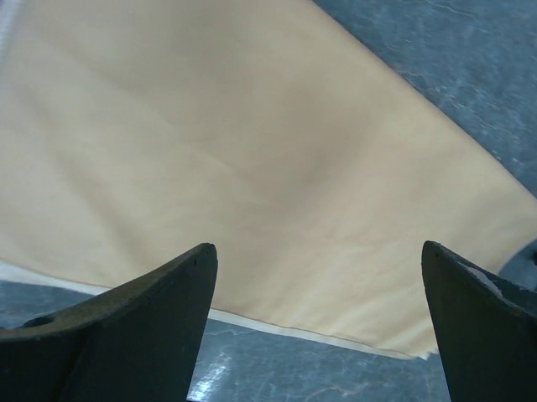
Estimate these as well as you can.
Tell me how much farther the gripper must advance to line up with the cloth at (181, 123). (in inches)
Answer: 4 inches
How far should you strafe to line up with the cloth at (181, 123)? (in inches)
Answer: 3 inches left
